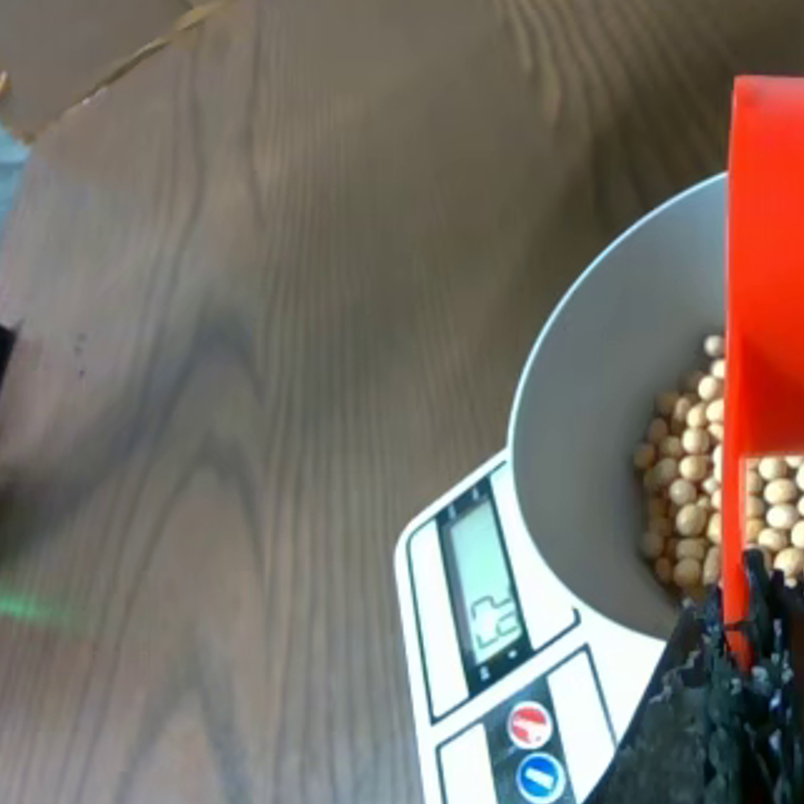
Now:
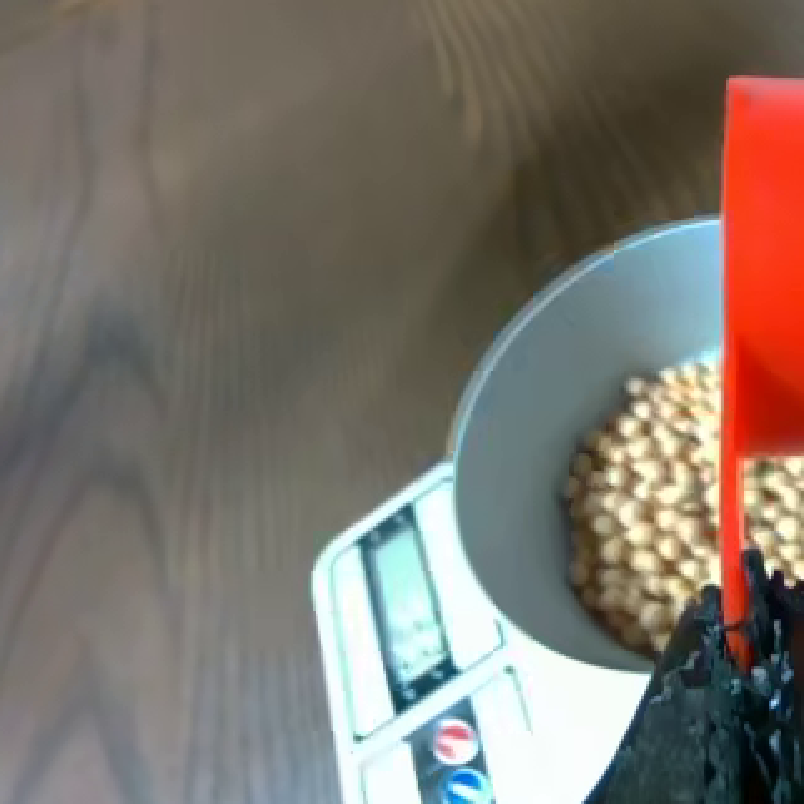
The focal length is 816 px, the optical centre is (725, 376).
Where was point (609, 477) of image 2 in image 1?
[685, 441]
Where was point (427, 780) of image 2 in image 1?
[501, 764]
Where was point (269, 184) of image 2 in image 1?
[358, 173]
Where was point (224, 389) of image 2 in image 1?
[315, 372]
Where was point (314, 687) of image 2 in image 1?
[396, 666]
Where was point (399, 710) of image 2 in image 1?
[474, 690]
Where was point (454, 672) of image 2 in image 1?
[529, 651]
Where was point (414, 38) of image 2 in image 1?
[494, 22]
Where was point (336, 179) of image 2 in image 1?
[421, 163]
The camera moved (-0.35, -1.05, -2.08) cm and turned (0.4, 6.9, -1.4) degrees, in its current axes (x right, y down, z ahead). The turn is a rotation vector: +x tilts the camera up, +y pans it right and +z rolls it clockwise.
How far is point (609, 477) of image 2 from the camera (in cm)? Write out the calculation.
In image 1: (685, 441)
Lens distortion: small
Corrected for the turn = (685, 441) rotated by (-0.4, -6.9, 1.4) degrees = (584, 445)
Shift in y = 445 - 477 = -32 px
Pixels from centre = 445 - 376 = 69 px
Depth = (focal length * move down - pixels from centre * move ahead) / shift = (816 * (-1.05) - 69 * (-2.08)) / (-32) = (-856.8 - (-143.52)) / (-32) = -713.28 / (-32) = 22.3 cm
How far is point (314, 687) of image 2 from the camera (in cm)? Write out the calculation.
In image 1: (396, 666)
Lens distortion: small
Corrected for the turn = (396, 666) rotated by (-0.4, -6.9, 1.4) degrees = (267, 680)
Shift in x = 267 - 314 = -47 px
Pixels from centre = 267 - 725 = -458 px
Depth = (focal length * move right - pixels from centre * move ahead) / shift = (816 * (-0.35) - (-458) * (-2.08)) / (-47) = (-285.6 - 952.64) / (-47) = -1238.24 / (-47) = 26.3 cm
